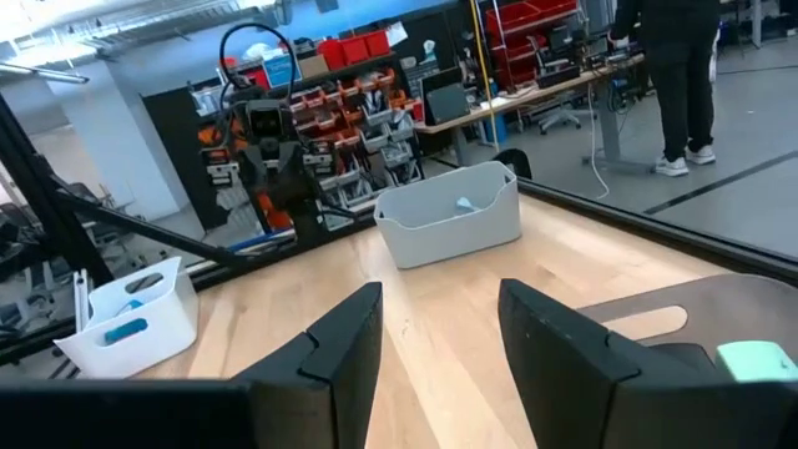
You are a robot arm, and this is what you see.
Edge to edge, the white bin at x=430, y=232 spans 7.1 inches.
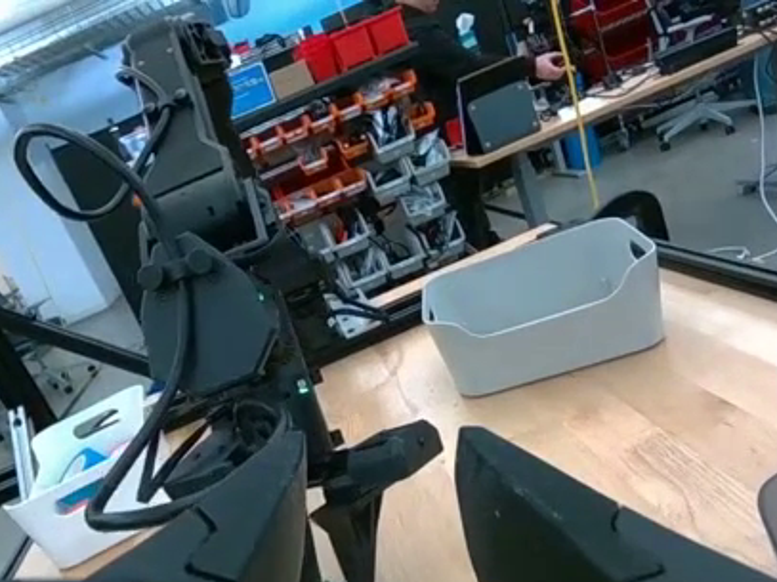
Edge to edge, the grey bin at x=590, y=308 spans 7.1 inches.
